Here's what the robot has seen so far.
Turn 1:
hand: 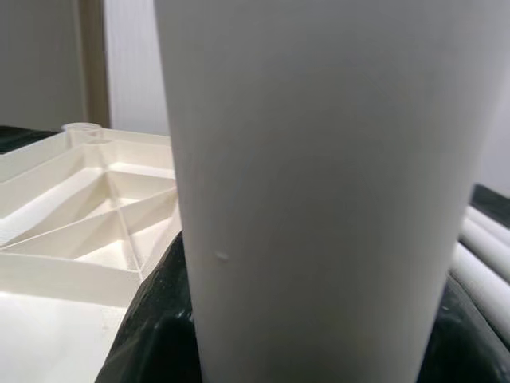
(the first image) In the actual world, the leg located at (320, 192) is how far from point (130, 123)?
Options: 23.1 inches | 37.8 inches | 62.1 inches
23.1 inches
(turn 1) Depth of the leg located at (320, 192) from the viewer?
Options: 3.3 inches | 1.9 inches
1.9 inches
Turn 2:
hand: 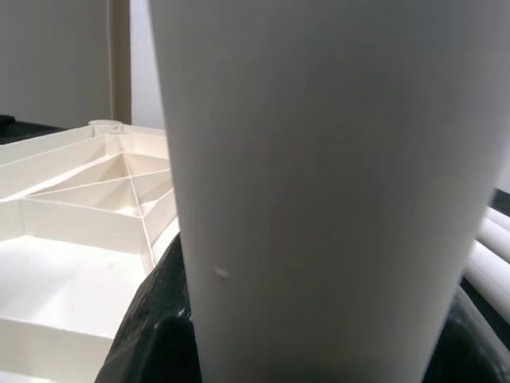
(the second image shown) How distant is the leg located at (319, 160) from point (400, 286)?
1.1 inches
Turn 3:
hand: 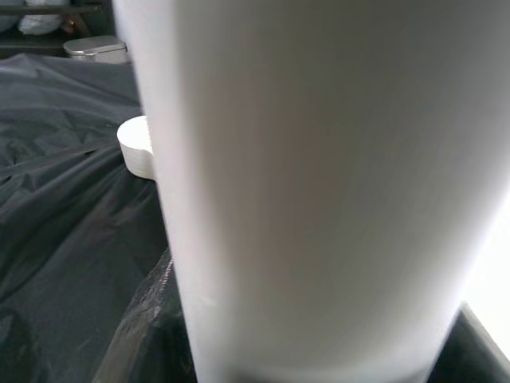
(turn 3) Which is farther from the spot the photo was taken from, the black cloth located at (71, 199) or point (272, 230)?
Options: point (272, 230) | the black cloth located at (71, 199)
the black cloth located at (71, 199)
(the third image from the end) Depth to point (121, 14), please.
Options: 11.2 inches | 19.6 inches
19.6 inches
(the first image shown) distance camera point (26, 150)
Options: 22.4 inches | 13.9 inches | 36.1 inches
13.9 inches
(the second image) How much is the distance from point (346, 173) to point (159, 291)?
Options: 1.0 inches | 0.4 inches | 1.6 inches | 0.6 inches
1.6 inches
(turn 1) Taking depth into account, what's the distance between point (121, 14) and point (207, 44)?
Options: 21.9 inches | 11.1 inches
21.9 inches
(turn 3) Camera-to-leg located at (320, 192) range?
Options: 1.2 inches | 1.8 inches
1.8 inches
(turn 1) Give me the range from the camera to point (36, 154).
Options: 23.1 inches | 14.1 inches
14.1 inches
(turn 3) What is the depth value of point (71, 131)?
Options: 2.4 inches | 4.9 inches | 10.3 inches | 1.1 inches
10.3 inches
